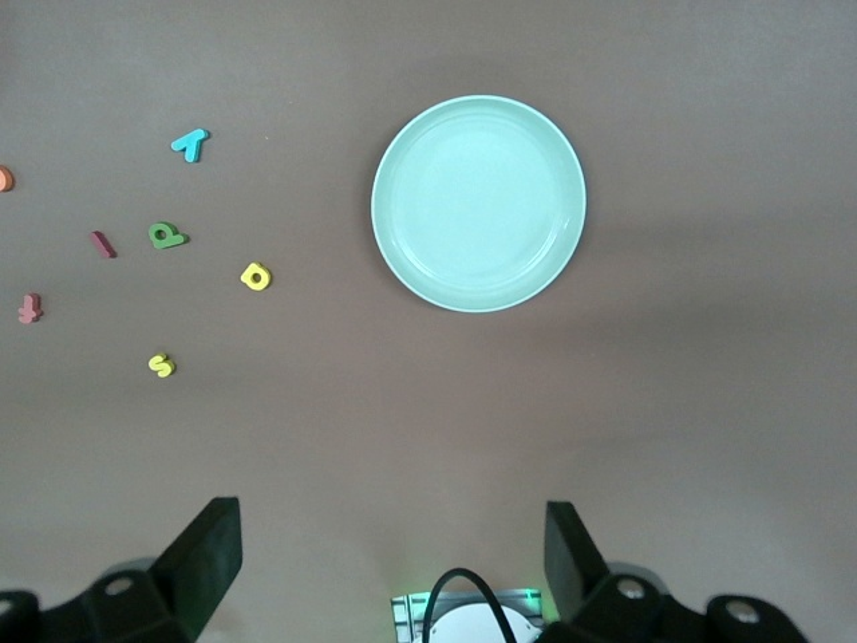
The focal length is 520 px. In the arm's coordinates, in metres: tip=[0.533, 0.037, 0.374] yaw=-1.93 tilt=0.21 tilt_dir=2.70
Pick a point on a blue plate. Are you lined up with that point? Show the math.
Blue plate: pixel (480, 190)
Going straight down, the gripper lands at: (423, 264)
Offset right in the picture ≈ 0.054 m
Offset up in the picture ≈ 0.070 m
Picture right, in the arm's axes = (cos(yaw), sin(yaw)) = (cos(-1.93), sin(-1.93)) = (-0.352, -0.936)
Picture up, in the arm's axes = (-sin(yaw), cos(yaw)) = (0.936, -0.352)
Move = offset right * picture right + offset up * picture up = 0.054 * (-0.352, -0.936) + 0.070 * (0.936, -0.352) = (0.047, -0.075) m
New position = tip + move = (0.533, 0.037) + (0.047, -0.075) = (0.580, -0.038) m
Length of the move = sqrt(0.047^2 + (-0.075)^2) = 0.089 m
Lined up (within 0.02 m)? 0.089 >= 0.02, so no
